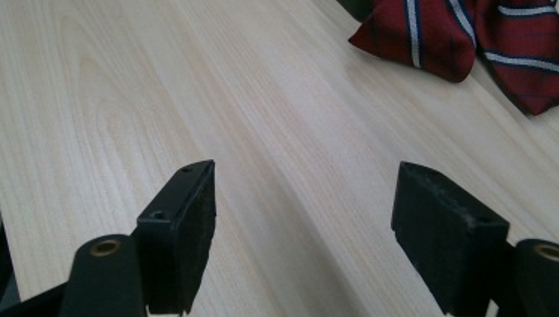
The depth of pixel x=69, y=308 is 5.1 centimetres.
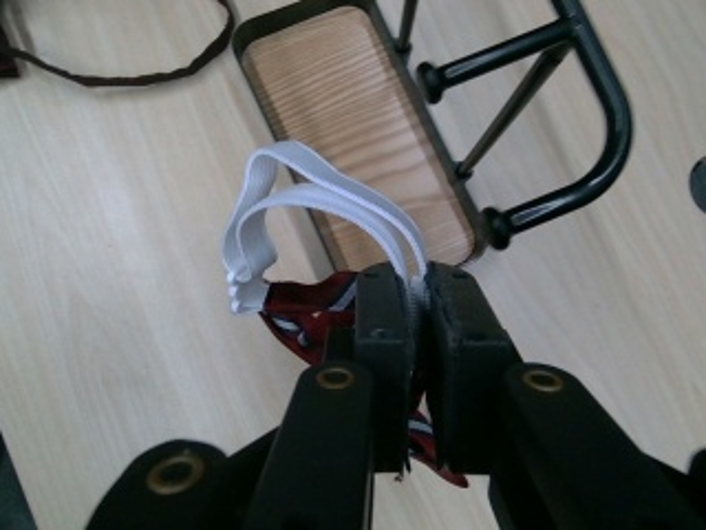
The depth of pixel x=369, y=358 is 7.6 centimetres.
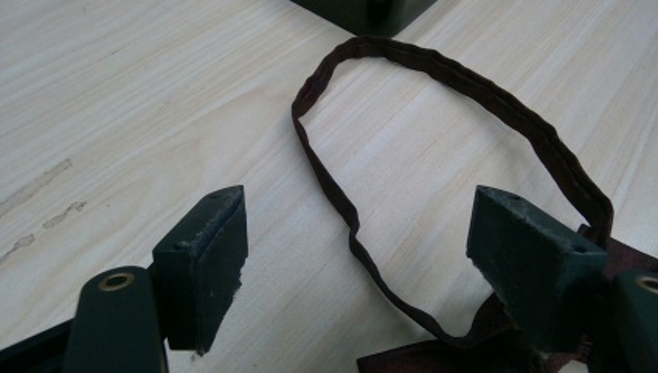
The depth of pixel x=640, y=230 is 14.8 centimetres.
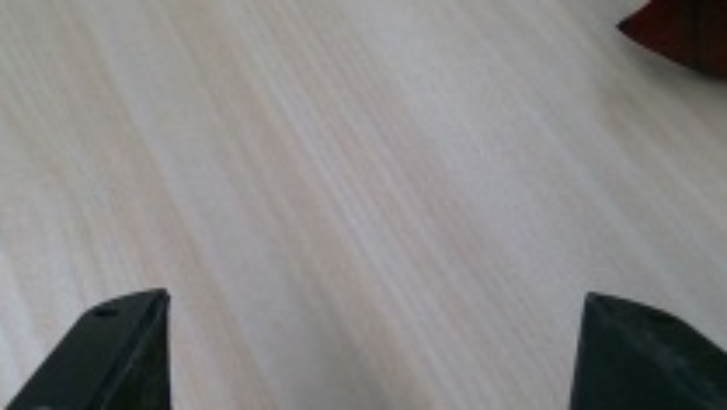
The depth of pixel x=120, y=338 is 8.3 centimetres.
